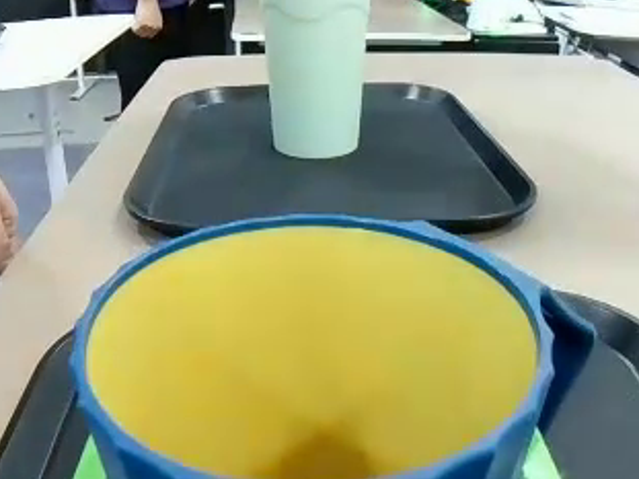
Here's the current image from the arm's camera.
Prompt: How far is it from the mug at <311, 447> over to the tumbler at <315, 44>?
Response: My estimate is 405mm.

Prompt: Depth to the spot at pixel <60, 163>, please.
Response: It's about 1224mm away.

Prompt: What's the distance from my viewpoint to the mug at <311, 447>?
Response: It's about 158mm away.

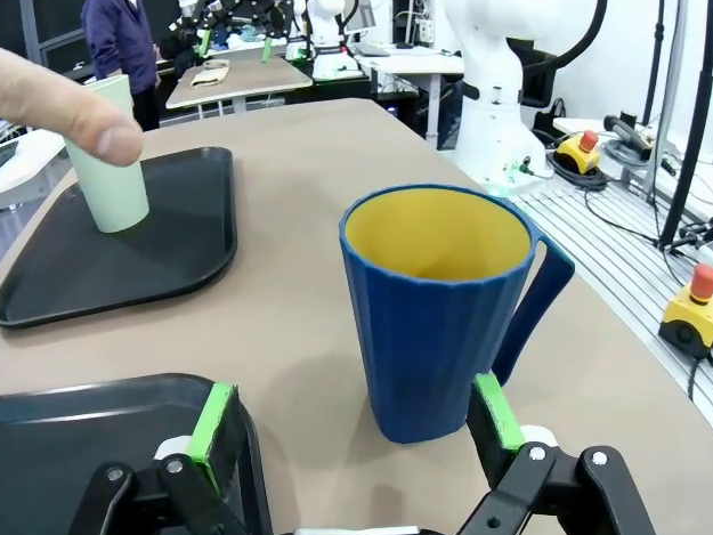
Prompt: How far is it from the spot at pixel <601, 269> over to the spot at pixel <617, 137>?
Response: My estimate is 516mm.

Prompt: Depth to the mug at <440, 326>, please.
Response: It's about 141mm away.

Prompt: What's the distance from my viewpoint to the spot at pixel <361, 213>?
Response: It's about 173mm away.

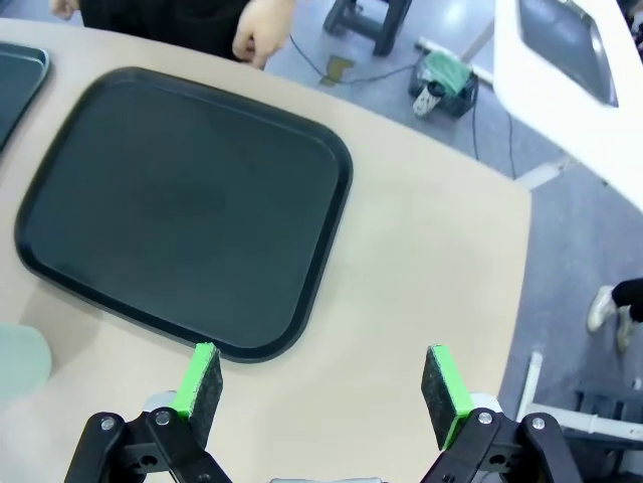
Prompt: How far is it from the tall pale mint-green handleless tumbler at <18, 367> over to the spot at pixel <549, 230>?
Response: My estimate is 1913mm.

Prompt: Depth to the spot at pixel <526, 278>, please.
Response: It's about 1456mm away.

Prompt: What's the distance from my viewpoint to the tall pale mint-green handleless tumbler at <18, 367>?
Response: It's about 225mm away.

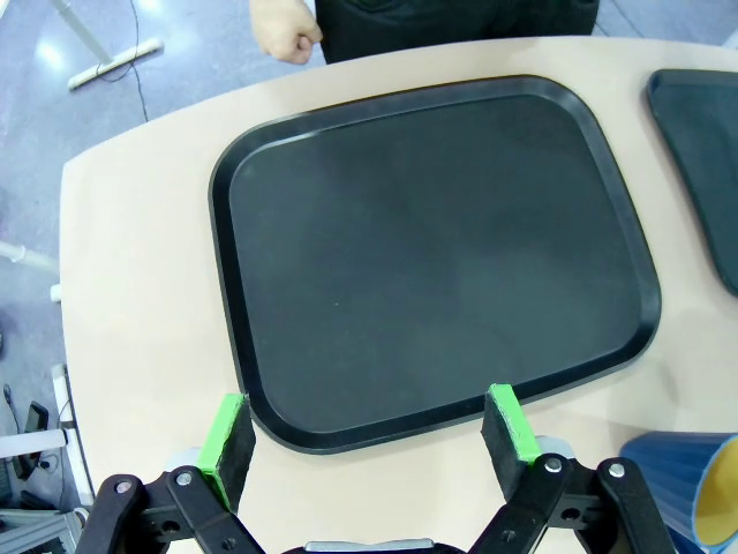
Prompt: How far is it from the mug at <690, 469> over to the spot at pixel <55, 262>?
Response: My estimate is 1434mm.

Prompt: Depth to the mug at <690, 469>, please.
Response: It's about 184mm away.

Prompt: What's the distance from my viewpoint to the spot at pixel <158, 211>?
Response: It's about 337mm away.

